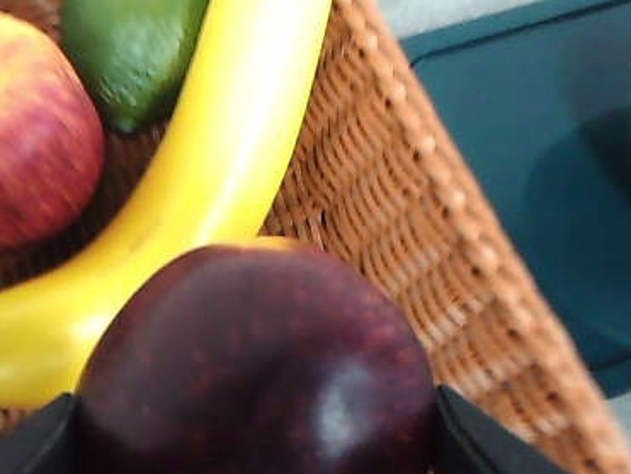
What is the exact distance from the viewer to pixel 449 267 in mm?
241

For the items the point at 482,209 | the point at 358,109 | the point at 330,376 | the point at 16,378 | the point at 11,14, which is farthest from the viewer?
the point at 11,14

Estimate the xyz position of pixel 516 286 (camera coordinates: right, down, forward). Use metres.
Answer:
(0.058, 0.014, 0.230)

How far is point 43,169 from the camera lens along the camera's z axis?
0.718 ft

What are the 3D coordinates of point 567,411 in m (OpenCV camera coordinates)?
(0.068, 0.047, 0.216)

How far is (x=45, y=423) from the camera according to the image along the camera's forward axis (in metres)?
0.107

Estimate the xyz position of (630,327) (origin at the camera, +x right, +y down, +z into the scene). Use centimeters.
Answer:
(11.5, 3.3, 29.5)

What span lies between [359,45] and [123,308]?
169 mm

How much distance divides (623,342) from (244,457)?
0.752 feet

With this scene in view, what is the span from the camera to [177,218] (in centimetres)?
23.3

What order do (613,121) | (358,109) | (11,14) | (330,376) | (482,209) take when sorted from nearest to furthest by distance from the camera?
(330,376) → (482,209) → (358,109) → (11,14) → (613,121)

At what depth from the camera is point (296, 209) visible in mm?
287

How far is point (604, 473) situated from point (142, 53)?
18.5 cm

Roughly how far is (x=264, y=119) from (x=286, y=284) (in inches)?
5.53

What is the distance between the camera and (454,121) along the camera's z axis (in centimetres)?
32.2

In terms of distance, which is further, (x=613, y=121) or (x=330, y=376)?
(x=613, y=121)

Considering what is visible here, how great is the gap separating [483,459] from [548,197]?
0.230 m

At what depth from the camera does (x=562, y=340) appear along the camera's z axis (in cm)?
22.3

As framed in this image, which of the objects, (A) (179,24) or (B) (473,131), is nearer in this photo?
(A) (179,24)

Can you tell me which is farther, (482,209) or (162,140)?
(162,140)

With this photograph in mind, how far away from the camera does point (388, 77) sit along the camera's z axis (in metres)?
0.254

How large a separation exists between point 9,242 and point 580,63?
0.249 meters

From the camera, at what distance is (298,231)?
0.284 m
